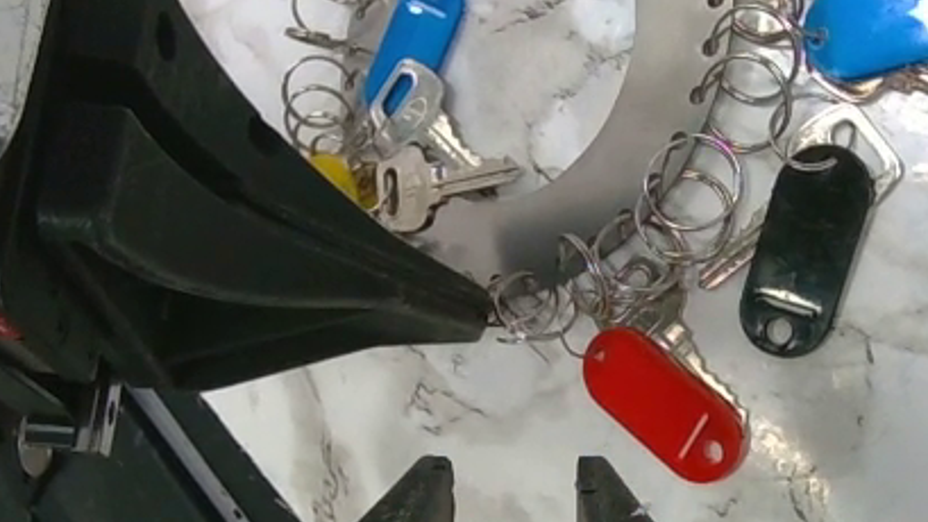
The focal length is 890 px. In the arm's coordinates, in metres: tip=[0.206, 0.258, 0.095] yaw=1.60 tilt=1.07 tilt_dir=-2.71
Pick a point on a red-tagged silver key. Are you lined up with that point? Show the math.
Red-tagged silver key: pixel (668, 405)
Spot straight below the gripper: (716, 455)
Error right in the image ≈ -0.012 m
Error up in the image ≈ 0.012 m
Image right, in the arm's axes = (cos(yaw), sin(yaw)) = (cos(1.60), sin(1.60)) = (-0.029, 1.000)
Image up, in the arm's axes = (-sin(yaw), cos(yaw)) = (-1.000, -0.029)
Move = error right × image right + error up × image up = -0.012 × (-0.029, 1.000) + 0.012 × (-1.000, -0.029) = (-0.012, -0.012) m
Target = tip + move = (0.206, 0.258) + (-0.012, -0.012) = (0.194, 0.246) m
Distance to move = √((-0.012)² + (-0.012)²) = 0.017 m
Lined up (within 0.02 m)? 0.017 < 0.02, so yes
